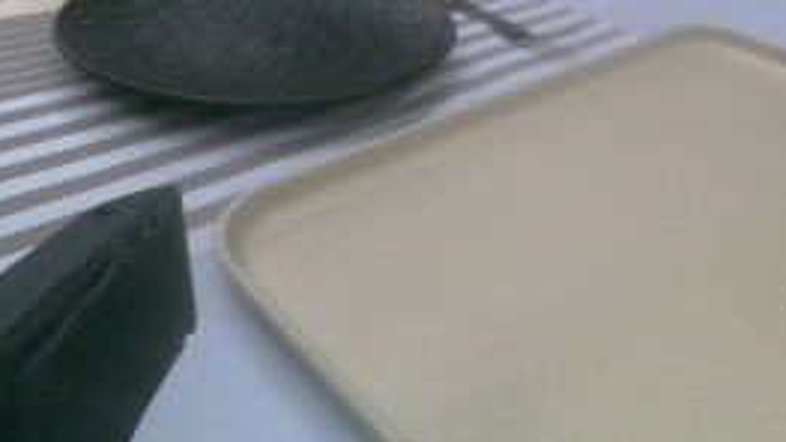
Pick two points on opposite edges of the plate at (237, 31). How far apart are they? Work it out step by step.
Actual size ≈ 20.3 cm
Edge pixels: (55, 31), (452, 31)
Apparent size = 452 - 55 = 397 px
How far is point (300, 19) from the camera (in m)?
0.396
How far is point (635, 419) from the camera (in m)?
0.186
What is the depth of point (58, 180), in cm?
25.4
